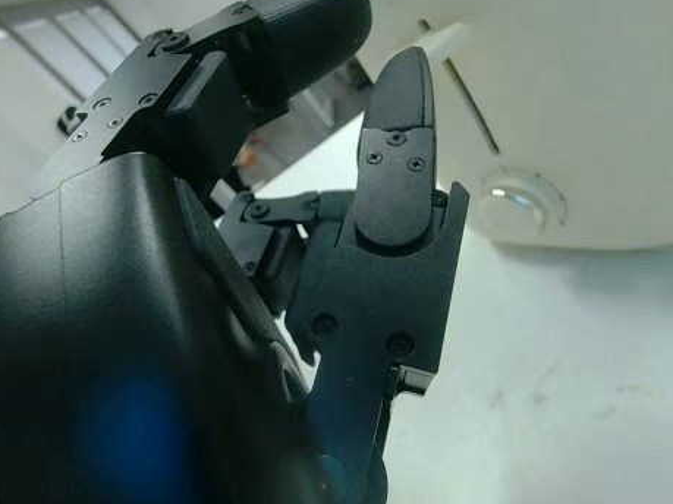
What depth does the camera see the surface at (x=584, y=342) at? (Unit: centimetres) 18.9 centimetres.
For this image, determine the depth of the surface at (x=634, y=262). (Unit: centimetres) 20.0 centimetres.
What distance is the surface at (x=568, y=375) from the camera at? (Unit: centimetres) 18.4 centimetres.
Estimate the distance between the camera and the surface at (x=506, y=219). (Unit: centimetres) 20.6 centimetres.
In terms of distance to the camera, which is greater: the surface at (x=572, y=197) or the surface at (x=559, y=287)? The surface at (x=559, y=287).
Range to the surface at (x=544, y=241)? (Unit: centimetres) 21.1 centimetres.
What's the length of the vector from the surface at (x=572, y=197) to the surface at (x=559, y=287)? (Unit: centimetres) 5.0 centimetres.
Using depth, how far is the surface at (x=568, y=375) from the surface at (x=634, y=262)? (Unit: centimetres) 6.1 centimetres.
